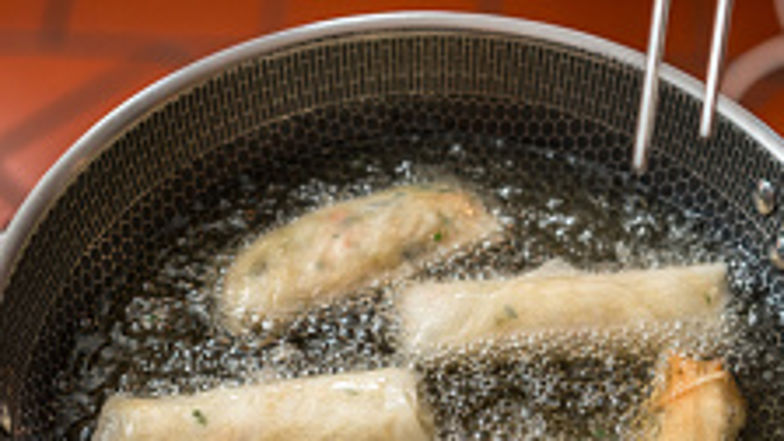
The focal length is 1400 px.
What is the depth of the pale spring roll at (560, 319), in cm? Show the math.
Opposite edges: (393, 319), (729, 302)
True size ≈ 19.0 cm
Size in pixels = sqrt((729 - 393)^2 + (319 - 302)^2) = 336 px
Depth = focal length * true size / size in pixels = 1400 * 19.0 / 336 = 79.2 cm
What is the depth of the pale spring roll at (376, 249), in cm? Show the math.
Opposite edges: (214, 306), (484, 198)
True size ≈ 16.8 cm
Size in pixels = sqrt((484 - 214)^2 + (306 - 198)^2) = 291 px
Depth = focal length * true size / size in pixels = 1400 * 16.8 / 291 = 80.8 cm
